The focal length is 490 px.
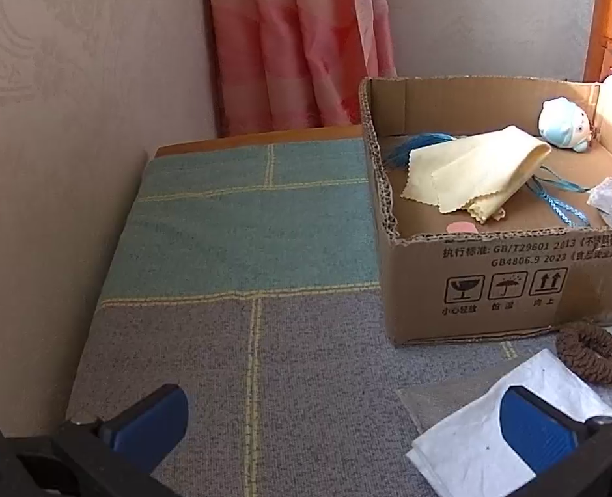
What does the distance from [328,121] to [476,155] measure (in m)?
0.55

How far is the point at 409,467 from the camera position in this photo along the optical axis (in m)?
0.21

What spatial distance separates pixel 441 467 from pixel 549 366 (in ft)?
0.28

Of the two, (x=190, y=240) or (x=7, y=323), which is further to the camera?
(x=190, y=240)

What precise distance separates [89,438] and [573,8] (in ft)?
4.67

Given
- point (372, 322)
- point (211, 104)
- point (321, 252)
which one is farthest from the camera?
point (211, 104)

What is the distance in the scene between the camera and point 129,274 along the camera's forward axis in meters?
0.34

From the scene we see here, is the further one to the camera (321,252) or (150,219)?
(150,219)

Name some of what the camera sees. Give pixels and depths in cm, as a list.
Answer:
- open cardboard box (564, 281): 23.6 cm
- blue plush toy (568, 124): 38.5 cm
- white tissue (487, 443): 19.0 cm
- cloth-covered table (284, 332): 28.5 cm
- brown scrunchie (592, 353): 23.0 cm
- yellow cloth (472, 177): 32.7 cm

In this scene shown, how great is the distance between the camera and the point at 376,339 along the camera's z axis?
274 millimetres

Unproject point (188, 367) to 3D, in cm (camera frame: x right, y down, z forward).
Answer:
(-6.9, 6.8, 27.0)

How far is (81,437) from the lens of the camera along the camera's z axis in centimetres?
8.0

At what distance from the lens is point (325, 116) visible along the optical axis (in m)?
0.85

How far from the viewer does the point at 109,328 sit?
0.30 meters

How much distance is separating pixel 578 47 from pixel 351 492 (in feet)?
4.51

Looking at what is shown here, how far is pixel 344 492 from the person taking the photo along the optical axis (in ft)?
0.67

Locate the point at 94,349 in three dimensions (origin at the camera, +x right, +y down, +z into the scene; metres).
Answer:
(-0.136, 0.063, 0.285)

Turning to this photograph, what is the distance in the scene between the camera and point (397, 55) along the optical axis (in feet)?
3.84
